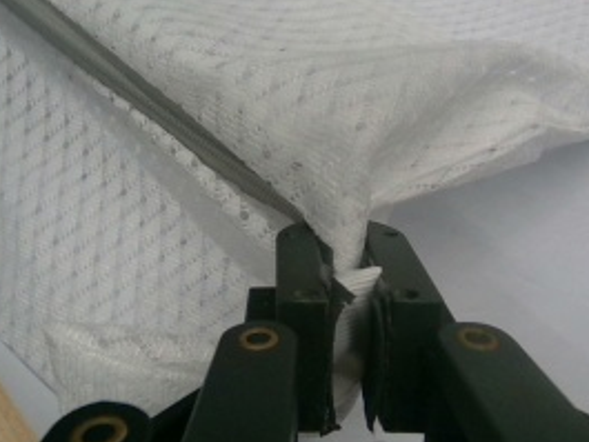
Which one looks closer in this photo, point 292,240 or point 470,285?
point 292,240

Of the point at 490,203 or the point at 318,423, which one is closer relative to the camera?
the point at 318,423

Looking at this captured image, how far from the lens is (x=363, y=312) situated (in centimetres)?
8.3

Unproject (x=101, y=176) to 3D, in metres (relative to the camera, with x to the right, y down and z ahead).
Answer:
(-0.055, -0.013, 0.138)

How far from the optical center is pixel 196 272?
12.2cm

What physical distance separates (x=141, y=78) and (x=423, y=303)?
9.7 cm

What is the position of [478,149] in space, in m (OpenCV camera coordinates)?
(0.047, -0.018, 0.122)

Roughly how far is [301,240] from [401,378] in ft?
0.10

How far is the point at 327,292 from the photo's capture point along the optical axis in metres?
0.08

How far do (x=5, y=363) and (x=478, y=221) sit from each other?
0.16 metres

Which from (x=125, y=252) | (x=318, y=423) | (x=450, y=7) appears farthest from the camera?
(x=450, y=7)

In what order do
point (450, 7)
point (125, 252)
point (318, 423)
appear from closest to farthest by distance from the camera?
1. point (318, 423)
2. point (125, 252)
3. point (450, 7)

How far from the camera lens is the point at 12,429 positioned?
145 mm

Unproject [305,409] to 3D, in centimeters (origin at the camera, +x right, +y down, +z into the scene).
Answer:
(0.2, 2.9, 7.4)

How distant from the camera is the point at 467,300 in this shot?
0.15m

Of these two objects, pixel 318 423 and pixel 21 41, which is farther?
pixel 21 41

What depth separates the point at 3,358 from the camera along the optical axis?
152 mm

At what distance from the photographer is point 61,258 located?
0.14m

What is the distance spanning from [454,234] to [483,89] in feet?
0.17

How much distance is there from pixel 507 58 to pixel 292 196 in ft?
0.25

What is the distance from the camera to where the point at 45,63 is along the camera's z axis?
0.14 meters

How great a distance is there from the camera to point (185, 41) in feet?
0.38
